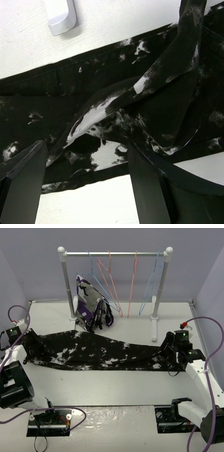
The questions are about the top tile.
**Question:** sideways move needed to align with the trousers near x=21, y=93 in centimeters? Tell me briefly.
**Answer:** About 8.9 centimetres left.

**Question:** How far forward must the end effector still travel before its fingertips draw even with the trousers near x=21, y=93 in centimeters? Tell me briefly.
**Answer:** 13.7 centimetres forward.

